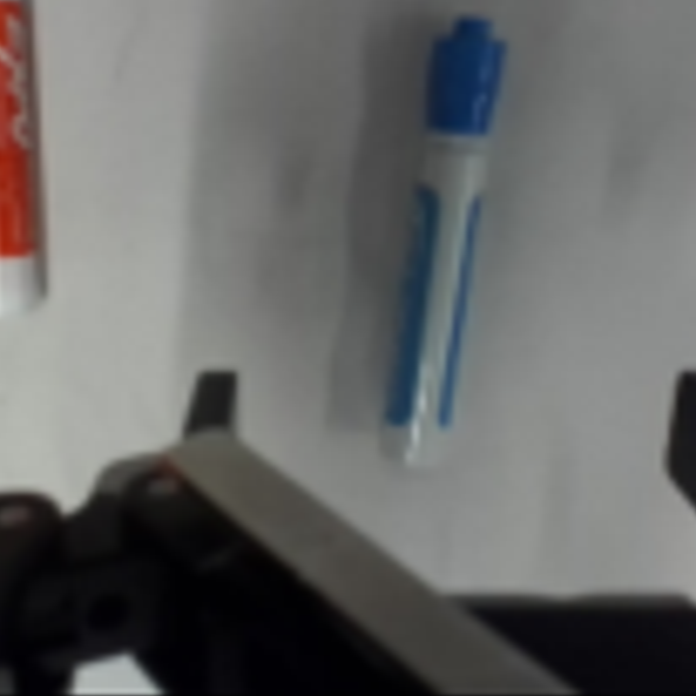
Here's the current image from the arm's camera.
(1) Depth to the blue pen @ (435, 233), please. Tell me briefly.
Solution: The estimated depth of the blue pen @ (435, 233) from the camera is 0.216 m.
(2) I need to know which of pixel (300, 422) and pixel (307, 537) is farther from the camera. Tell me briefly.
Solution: Ranking pixel (300, 422) and pixel (307, 537) by depth, the farther comes out as pixel (300, 422).
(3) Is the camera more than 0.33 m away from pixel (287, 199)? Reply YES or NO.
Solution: NO.
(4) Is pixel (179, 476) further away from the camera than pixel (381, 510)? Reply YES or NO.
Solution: NO.
